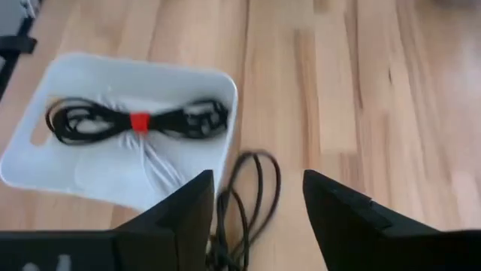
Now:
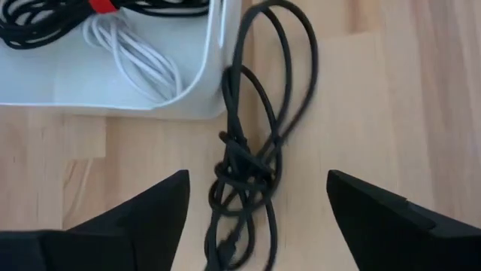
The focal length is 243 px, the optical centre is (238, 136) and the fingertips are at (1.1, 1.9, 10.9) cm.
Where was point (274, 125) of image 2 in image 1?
[246, 232]
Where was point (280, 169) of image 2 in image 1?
[247, 265]
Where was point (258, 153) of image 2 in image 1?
[232, 251]
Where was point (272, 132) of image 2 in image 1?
[244, 236]
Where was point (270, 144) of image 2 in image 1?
[242, 245]
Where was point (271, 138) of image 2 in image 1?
[243, 241]
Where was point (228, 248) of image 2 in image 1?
out of view
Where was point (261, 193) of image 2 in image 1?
out of view
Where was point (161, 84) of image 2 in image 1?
[167, 186]
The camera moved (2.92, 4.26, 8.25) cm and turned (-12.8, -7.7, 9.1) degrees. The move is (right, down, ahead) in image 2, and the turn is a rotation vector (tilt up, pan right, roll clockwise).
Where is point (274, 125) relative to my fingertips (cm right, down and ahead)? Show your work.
Same point in image 1: (246, 232)
Lens distortion: small
Without the rotation = (246, 232) rotated by (12.8, 7.7, -9.1) degrees = (288, 170)
Parallax in y = 170 - 125 = 45 px
Pixels from centre = 170 - 136 = 34 px
Depth = (focal length · move down - pixels from centre · move ahead) / parallax = (243 · 4.26 - 34 · 8.25) / 45 = (1035.18 - 280.5) / 45 = 754.68 / 45 = 16.8 cm
Right of the camera = (x - centre x) · depth / focal length = (274 - 238) · 16.8 / 243 = 2.5 cm
Down from the camera = (y - centre y) · depth / focal length = (125 - 136) · 16.8 / 243 = -0.8 cm
From the fingertips = (right, down, depth) - fingertips = (2.5, -0.8, 16.8) - (1.1, 1.9, 10.9) = (1.4, -2.7, 5.9) cm
Between the fingers? no
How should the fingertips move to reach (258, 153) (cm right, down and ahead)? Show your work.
Same point in image 1: (232, 251)
Lens distortion: small
Without the rotation = (232, 251) rotated by (12.8, 7.7, -9.1) degrees = (277, 188)
Parallax in y = 188 - 153 = 35 px
Pixels from centre = 188 - 136 = 52 px
Depth = (focal length · move down - pixels from centre · move ahead) / parallax = (243 · 4.26 - 52 · 8.25) / 35 = (1035.18 - 429) / 35 = 606.18 / 35 = 17.3 cm
Right of the camera = (x - centre x) · depth / focal length = (258 - 238) · 17.3 / 243 = 1.4 cm
Down from the camera = (y - centre y) · depth / focal length = (153 - 136) · 17.3 / 243 = 1.2 cm
From the fingertips = (right, down, depth) - fingertips = (1.4, 1.2, 17.3) - (1.1, 1.9, 10.9) = (0.3, -0.7, 6.4) cm
Between the fingers? no
